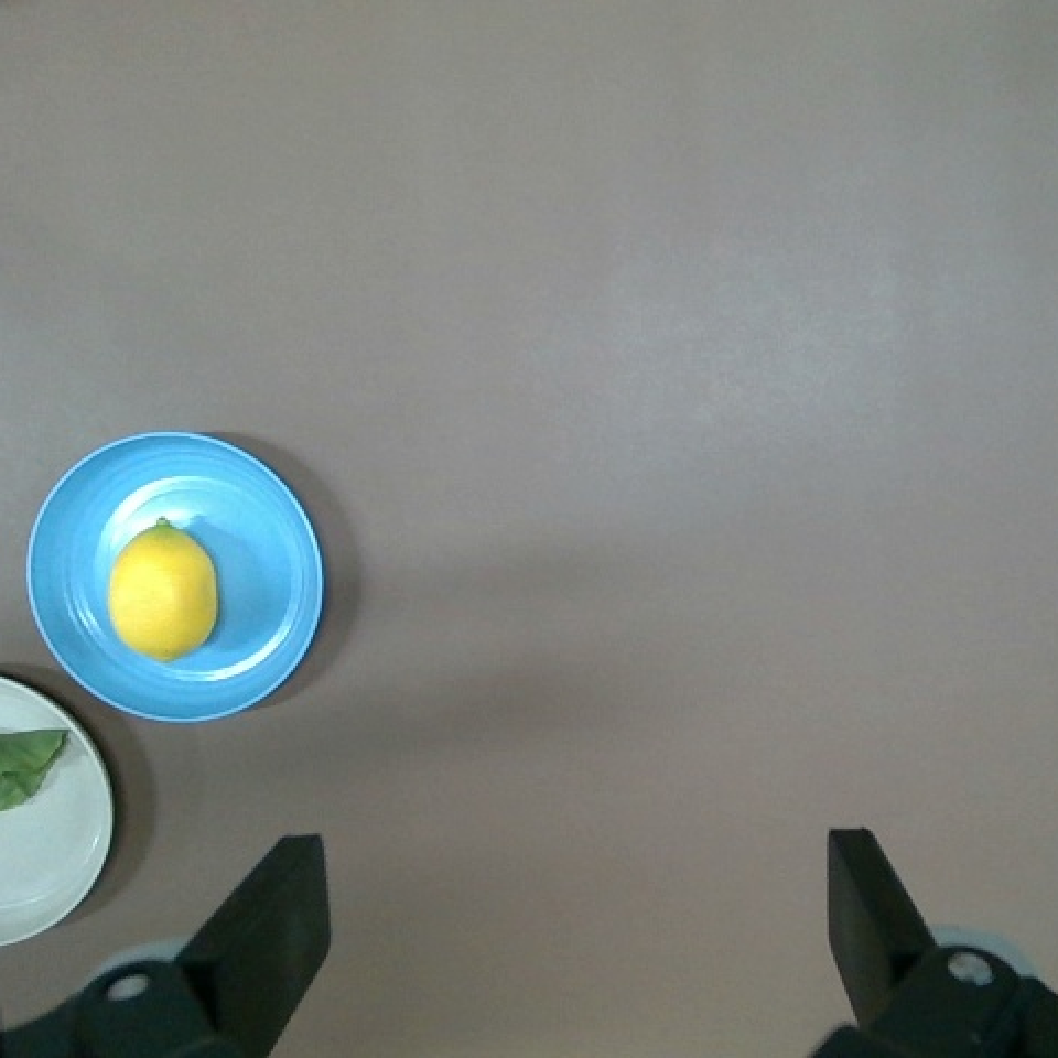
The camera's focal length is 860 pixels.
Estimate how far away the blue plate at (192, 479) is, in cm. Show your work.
Physical size ≈ 19.8 cm
Opposite edges: (69, 472), (280, 682)
Apparent size = √((280 − 69)² + (682 − 472)²) = 298 px
Distance from the camera = focal length × physical size / apparent size = 860 × 19.8 / 298 = 57.1 cm
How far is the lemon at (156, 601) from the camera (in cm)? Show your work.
Physical size ≈ 7.2 cm
Opposite edges: (120, 638), (204, 554)
Apparent size = √((204 − 120)² + (638 − 554)²) = 119 px
Distance from the camera = focal length × physical size / apparent size = 860 × 7.2 / 119 = 52.0 cm
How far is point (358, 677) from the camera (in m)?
0.605
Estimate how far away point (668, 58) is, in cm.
56.9
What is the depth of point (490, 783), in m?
0.614
